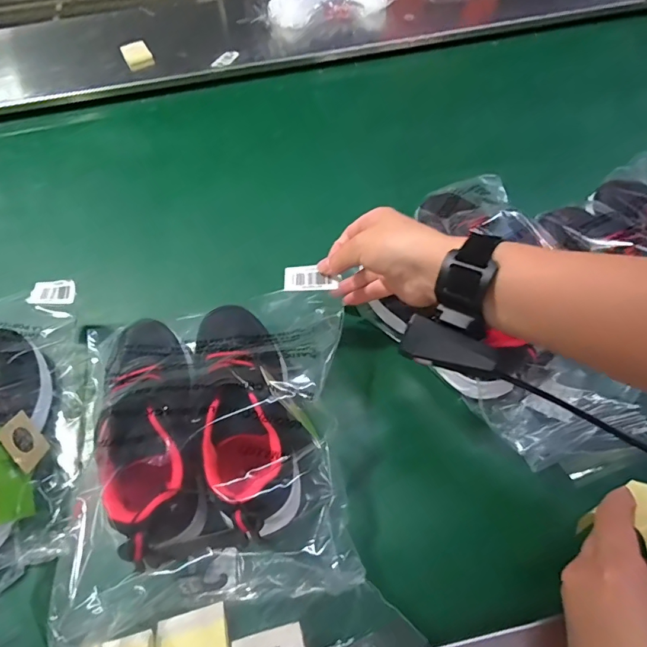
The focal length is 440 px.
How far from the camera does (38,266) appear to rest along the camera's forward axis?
50.4cm

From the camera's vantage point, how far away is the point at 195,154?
601 mm

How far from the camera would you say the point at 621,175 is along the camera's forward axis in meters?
0.552

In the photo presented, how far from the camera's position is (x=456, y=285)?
31.1cm

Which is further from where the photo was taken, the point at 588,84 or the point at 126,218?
the point at 588,84

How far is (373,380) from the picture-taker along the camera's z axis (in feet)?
1.439

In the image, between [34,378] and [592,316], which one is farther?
[34,378]

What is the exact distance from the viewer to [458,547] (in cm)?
36.2

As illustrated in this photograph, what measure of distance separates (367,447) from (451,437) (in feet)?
0.263

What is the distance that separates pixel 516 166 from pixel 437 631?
55.7 centimetres

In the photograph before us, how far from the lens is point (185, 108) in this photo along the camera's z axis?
2.184ft

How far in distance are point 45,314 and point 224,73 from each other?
478 mm

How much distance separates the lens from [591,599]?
0.845ft

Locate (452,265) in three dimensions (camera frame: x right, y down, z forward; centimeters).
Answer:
(8.9, -3.9, 31.3)

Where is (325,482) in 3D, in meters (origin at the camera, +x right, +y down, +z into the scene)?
(0.001, 0.141, 0.379)

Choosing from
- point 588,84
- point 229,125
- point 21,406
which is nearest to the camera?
point 21,406

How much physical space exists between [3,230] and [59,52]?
1.296ft

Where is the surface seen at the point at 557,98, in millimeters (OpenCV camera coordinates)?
(333, -318, 667)

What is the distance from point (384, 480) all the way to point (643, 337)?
0.224 meters

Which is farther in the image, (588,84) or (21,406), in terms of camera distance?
(588,84)

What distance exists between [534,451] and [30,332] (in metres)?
0.469

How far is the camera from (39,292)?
433 millimetres

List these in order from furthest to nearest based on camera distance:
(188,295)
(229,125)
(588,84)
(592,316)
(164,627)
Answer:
(588,84) > (229,125) > (188,295) > (164,627) > (592,316)
